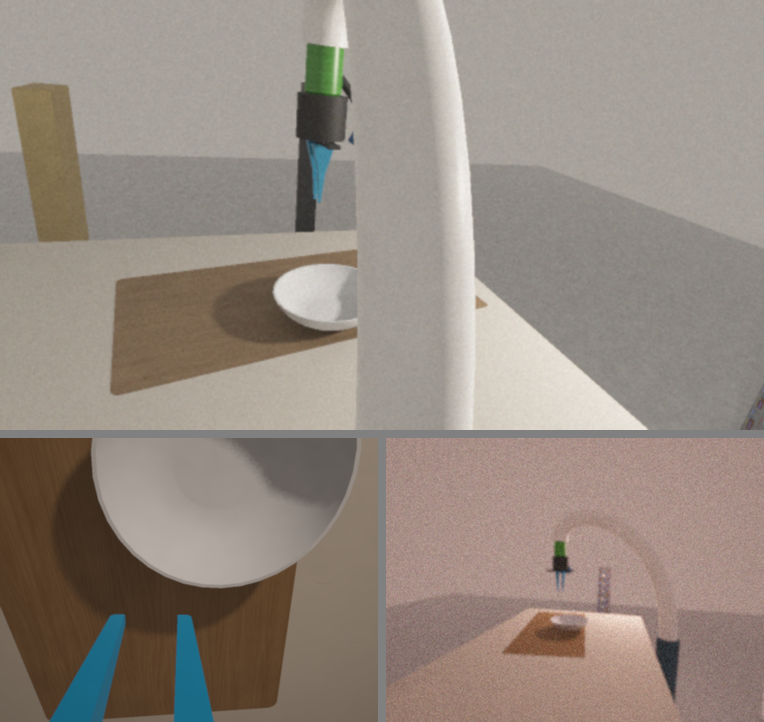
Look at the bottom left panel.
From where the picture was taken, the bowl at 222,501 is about 26.5 centimeters away.
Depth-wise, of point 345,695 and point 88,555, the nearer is point 88,555.
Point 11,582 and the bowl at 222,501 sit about 20.9 centimeters from each other.
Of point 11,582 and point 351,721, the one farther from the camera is point 351,721.
